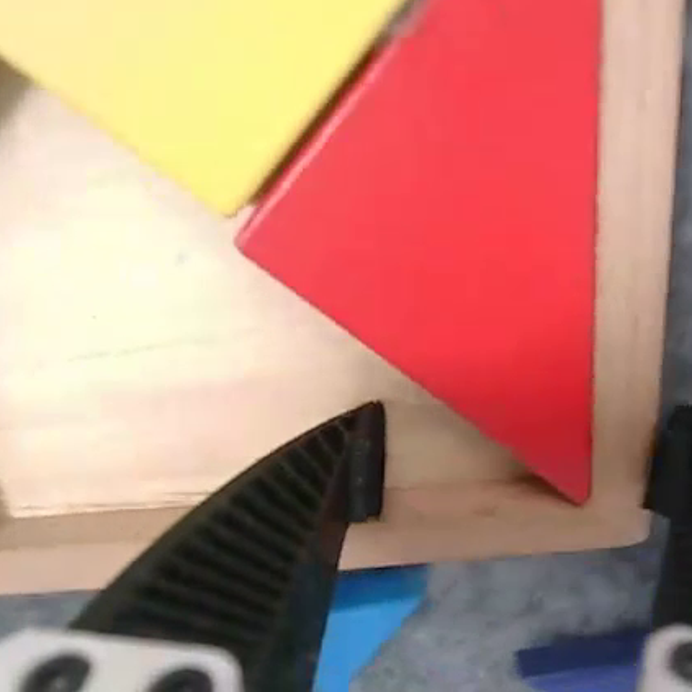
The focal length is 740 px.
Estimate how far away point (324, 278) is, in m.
0.10
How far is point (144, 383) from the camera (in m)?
0.12
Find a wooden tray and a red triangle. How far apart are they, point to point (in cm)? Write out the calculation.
Wooden tray: pixel (105, 363), depth ~ 11.6 cm
Red triangle: pixel (429, 218), depth ~ 10.1 cm
Difference across the image ~ 5.5 cm
Depth difference = 11.6 - 10.1 = 1.5 cm
Distance = sqrt(difference across the image**2 + depth difference**2) = sqrt(5.5**2 + 1.5**2) = 5.7 cm
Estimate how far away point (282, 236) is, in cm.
10.1
